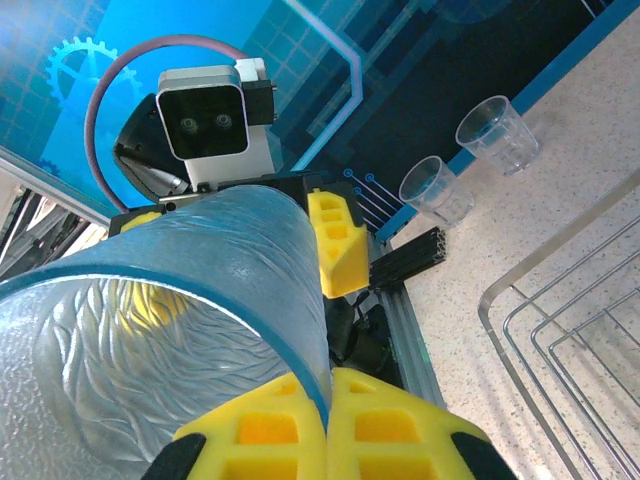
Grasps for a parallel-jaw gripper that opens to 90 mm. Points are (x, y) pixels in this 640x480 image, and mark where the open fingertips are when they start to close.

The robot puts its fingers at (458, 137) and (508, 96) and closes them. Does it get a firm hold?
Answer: No

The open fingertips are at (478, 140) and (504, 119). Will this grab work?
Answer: No

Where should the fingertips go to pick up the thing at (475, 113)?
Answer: [[465, 152], [518, 107]]

